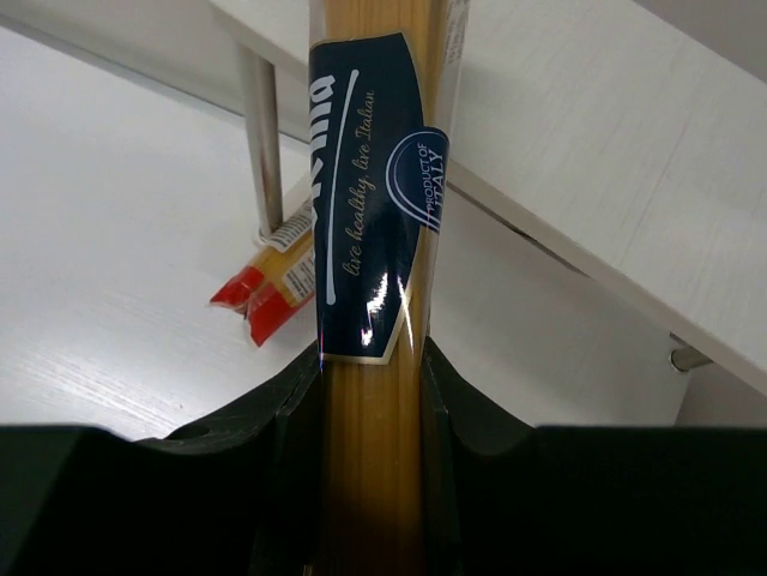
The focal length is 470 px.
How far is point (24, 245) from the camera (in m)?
0.523
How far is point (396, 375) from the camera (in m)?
0.120
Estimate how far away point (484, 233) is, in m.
0.563
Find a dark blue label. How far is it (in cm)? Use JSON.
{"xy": [379, 165], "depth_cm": 12.9}
